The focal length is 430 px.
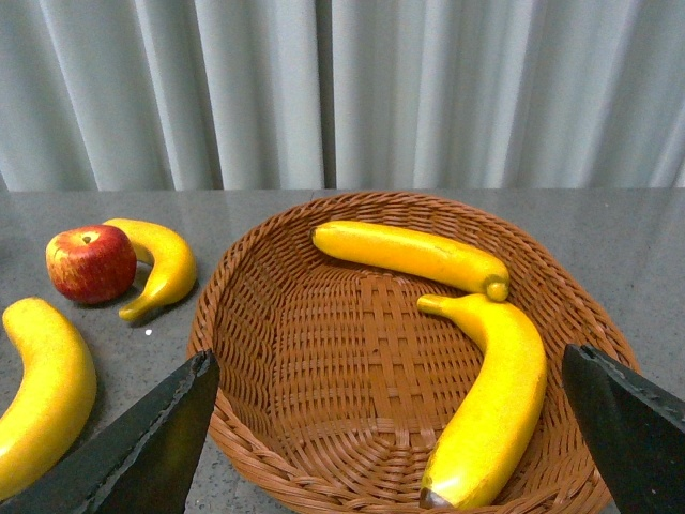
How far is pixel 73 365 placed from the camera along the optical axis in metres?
0.274

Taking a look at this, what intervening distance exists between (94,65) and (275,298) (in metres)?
0.458

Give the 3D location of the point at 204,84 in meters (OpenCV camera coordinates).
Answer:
(-0.196, -0.253, 0.603)

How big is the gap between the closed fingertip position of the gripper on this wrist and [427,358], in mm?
222

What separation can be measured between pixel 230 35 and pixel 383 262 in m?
0.390

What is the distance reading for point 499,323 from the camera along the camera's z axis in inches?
11.25

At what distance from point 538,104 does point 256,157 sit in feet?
1.389

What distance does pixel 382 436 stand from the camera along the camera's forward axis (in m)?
0.254

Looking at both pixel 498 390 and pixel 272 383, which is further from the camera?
pixel 272 383

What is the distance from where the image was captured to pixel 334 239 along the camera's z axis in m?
0.397

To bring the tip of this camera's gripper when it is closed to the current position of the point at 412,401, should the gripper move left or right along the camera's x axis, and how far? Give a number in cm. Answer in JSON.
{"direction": "right", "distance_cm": 3.7}

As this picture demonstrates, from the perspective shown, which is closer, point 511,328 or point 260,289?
point 511,328

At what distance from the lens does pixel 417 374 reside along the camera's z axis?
0.297 metres

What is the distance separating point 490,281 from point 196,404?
26.6cm

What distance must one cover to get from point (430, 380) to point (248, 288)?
152 mm

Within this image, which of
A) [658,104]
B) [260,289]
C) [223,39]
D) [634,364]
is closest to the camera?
[634,364]

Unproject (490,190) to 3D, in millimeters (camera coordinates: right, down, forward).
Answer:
(225, -110, 647)

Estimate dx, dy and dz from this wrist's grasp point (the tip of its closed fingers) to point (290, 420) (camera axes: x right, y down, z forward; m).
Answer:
(-0.040, 0.074, 0.160)

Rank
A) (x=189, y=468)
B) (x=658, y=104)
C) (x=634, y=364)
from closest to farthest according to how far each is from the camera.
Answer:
(x=189, y=468), (x=634, y=364), (x=658, y=104)

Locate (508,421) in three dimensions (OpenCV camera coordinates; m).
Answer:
(0.085, 0.081, 0.216)

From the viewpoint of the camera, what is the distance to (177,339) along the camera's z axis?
346 mm

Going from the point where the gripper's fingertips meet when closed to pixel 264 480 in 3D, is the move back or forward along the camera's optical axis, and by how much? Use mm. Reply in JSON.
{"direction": "forward", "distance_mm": 70}

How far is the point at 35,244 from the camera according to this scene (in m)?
0.498

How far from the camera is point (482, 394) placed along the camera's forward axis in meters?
0.232

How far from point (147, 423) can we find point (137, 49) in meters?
0.655

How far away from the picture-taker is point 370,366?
0.993 feet

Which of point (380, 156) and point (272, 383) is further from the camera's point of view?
point (380, 156)
